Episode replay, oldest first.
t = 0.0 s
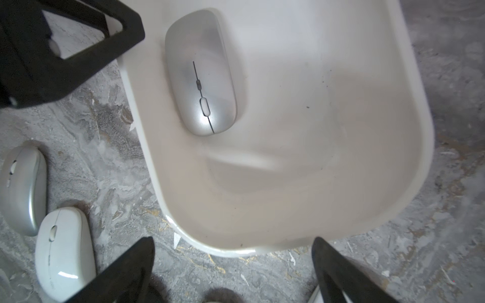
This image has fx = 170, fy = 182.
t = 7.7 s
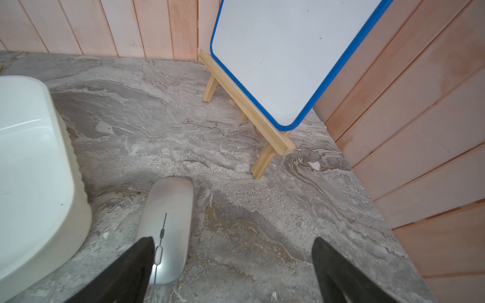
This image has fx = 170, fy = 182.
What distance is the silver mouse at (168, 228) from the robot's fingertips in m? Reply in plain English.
My estimate: 0.131 m.
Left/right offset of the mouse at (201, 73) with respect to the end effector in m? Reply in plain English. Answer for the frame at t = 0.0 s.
0.029 m to the left, more or less.
